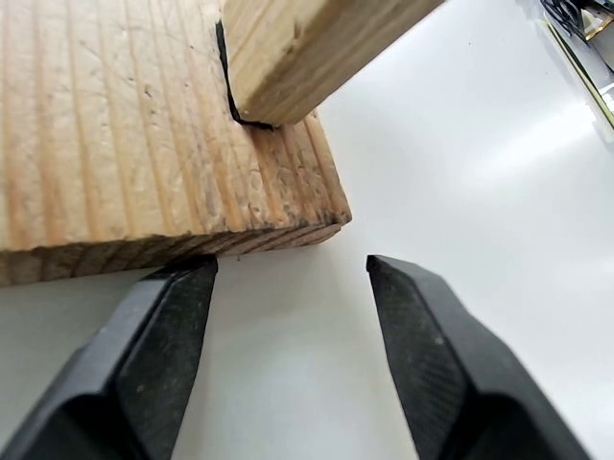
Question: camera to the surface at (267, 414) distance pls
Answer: 91 mm.

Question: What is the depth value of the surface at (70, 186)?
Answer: 66 mm.

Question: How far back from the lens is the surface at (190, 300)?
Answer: 77 mm.

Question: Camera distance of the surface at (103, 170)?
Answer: 71 mm.

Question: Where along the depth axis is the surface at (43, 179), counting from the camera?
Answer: 64 mm.

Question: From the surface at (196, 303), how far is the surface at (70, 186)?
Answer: 40 mm.

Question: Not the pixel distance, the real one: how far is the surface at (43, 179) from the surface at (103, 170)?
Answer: 12 mm.

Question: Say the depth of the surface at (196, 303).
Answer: 80 mm.

